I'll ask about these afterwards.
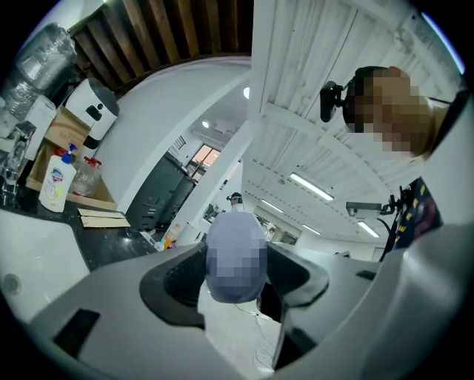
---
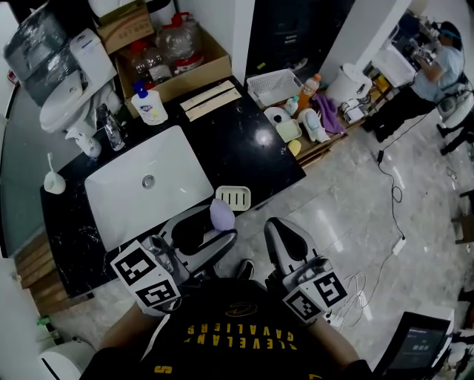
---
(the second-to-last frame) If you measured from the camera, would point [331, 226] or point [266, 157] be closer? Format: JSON {"estimate": "point [266, 157]"}
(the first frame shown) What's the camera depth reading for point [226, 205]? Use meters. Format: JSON {"estimate_m": 5.57}
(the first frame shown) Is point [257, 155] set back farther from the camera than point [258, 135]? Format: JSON {"estimate": true}
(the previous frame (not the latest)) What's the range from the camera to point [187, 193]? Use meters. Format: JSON {"estimate_m": 1.89}
